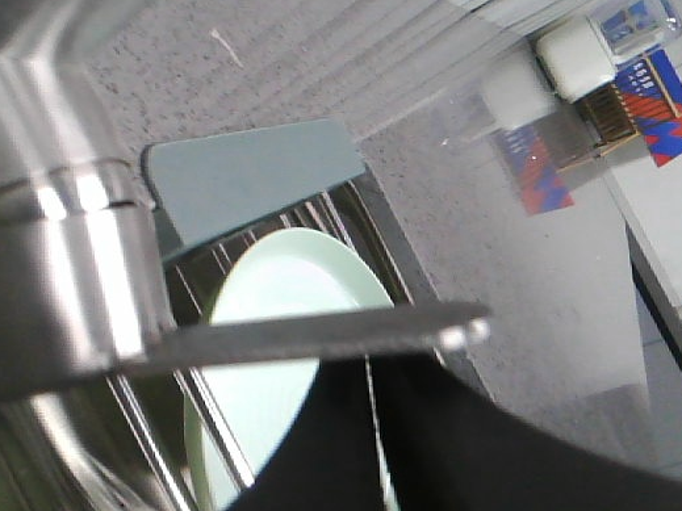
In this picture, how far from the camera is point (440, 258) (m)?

0.44 m

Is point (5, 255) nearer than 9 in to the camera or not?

yep

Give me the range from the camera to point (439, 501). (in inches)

3 in

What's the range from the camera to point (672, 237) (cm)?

179 cm

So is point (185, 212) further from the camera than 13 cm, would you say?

yep

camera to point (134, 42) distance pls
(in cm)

23 cm

